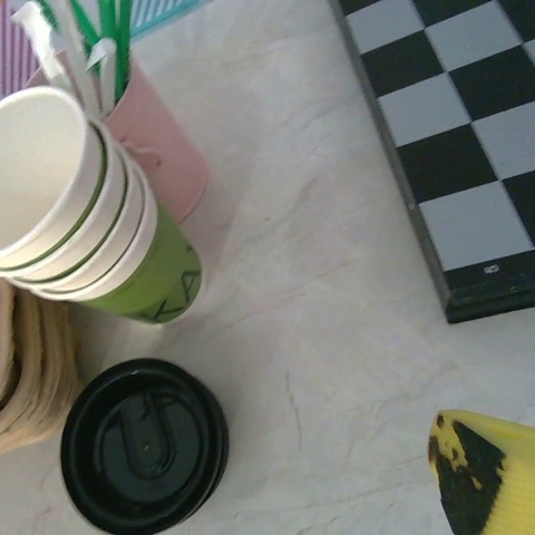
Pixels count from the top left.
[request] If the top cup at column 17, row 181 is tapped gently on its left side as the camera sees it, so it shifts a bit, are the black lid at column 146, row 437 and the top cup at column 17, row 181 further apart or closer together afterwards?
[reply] closer together
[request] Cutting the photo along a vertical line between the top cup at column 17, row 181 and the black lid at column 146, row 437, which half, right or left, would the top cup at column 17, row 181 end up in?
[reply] left
